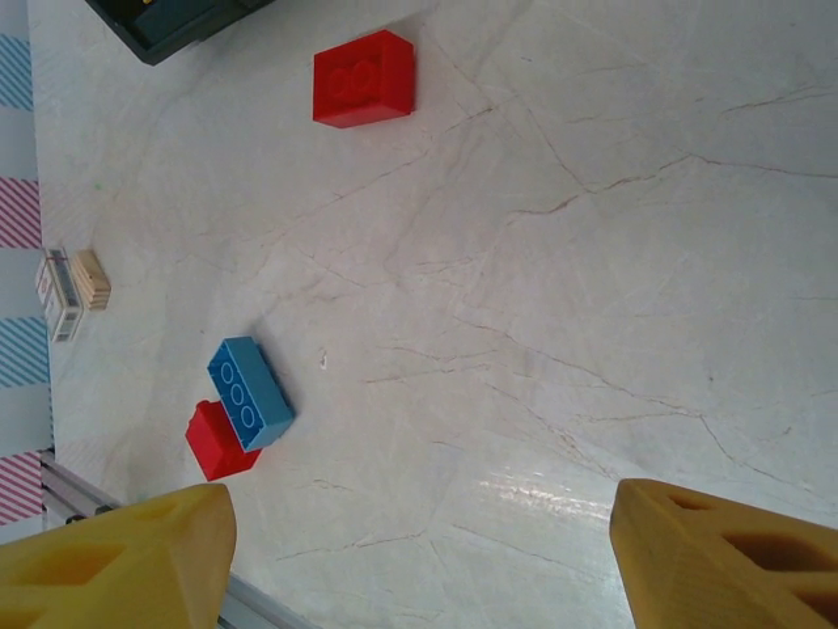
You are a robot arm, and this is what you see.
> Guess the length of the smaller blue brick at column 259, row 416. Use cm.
About 6.7 cm.
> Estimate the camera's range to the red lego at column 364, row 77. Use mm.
About 231 mm.
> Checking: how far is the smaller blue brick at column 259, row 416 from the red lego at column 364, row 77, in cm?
About 19.5 cm.
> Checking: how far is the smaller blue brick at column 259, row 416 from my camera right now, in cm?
About 30.4 cm.
